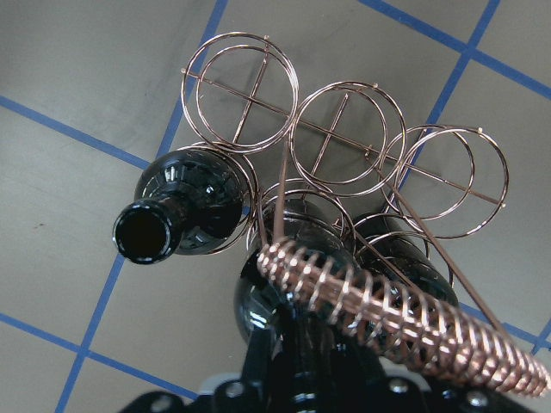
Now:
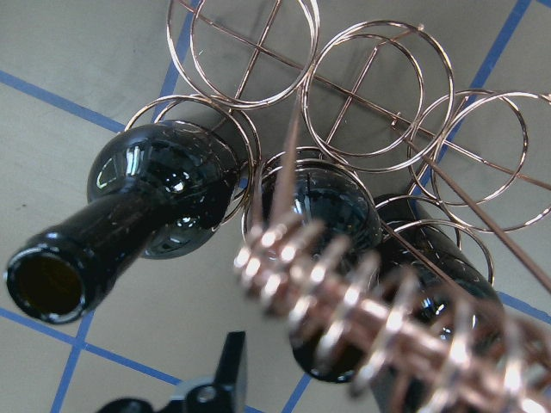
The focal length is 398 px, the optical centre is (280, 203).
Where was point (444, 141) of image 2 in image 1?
[406, 167]
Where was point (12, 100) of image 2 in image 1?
[37, 133]
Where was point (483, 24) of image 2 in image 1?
[433, 77]
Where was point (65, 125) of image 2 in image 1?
[82, 155]
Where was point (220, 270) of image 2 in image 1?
[214, 284]
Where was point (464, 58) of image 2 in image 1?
[419, 104]
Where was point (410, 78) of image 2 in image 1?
[375, 118]
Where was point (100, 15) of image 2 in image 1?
[117, 65]
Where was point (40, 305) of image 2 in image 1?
moved
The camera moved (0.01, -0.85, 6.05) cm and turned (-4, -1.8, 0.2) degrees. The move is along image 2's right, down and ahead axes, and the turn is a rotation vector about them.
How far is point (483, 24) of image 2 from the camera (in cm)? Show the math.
In image 1: (433, 77)
Lens distortion: small
With the camera's turn undone = (433, 77) rotated by (4, 1.8, -0.2) degrees = (451, 43)
Shift in x = 451 − 483 = -32 px
Pixels from centre = 451 − 280 = 171 px
Depth = (focal length × move right − pixels from centre × move ahead) ÷ shift = (398 × 0.01 − 171 × 6.05) ÷ (-32) = (3.98 − 1034.55) ÷ (-32) = -1030.57 ÷ (-32) = 32.2 cm
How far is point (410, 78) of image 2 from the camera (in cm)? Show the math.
In image 1: (375, 118)
Lens distortion: small
With the camera's turn undone = (375, 118) rotated by (4, 1.8, -0.2) degrees = (390, 87)
Shift in x = 390 − 410 = -20 px
Pixels from centre = 390 − 280 = 110 px
Depth = (focal length × move right − pixels from centre × move ahead) ÷ shift = (398 × 0.01 − 110 × 6.05) ÷ (-20) = (3.98 − 665.5) ÷ (-20) = -661.52 ÷ (-20) = 33.1 cm
